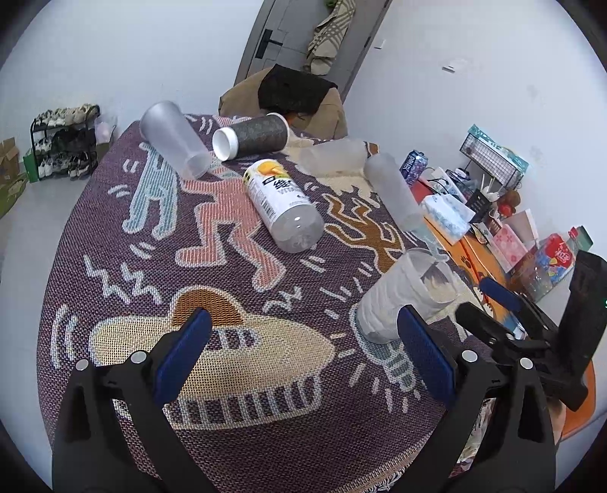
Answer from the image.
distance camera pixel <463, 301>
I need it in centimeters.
Pixel <463, 301> lies at roughly 35.0 centimeters from the camera.
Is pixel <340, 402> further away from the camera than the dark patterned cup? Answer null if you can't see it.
no
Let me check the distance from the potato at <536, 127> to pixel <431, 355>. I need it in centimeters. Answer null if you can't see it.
null
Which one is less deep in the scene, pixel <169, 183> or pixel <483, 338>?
From the camera's viewpoint, the closer of pixel <169, 183> and pixel <483, 338> is pixel <483, 338>.
